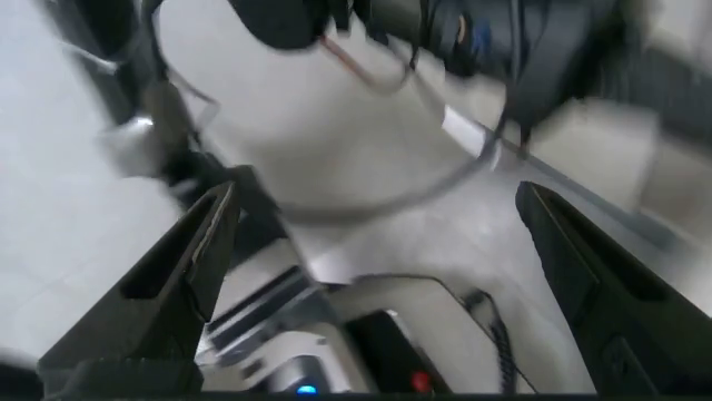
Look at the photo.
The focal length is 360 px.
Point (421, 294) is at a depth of 33.4 in.
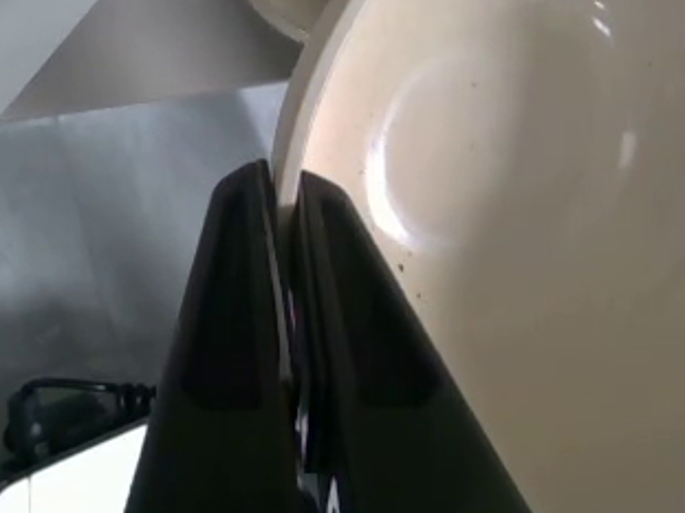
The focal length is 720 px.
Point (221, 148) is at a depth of 33.1 in.
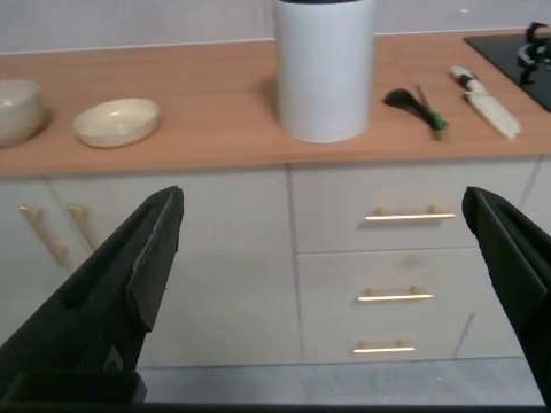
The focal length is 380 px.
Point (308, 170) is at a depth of 22.2 in.
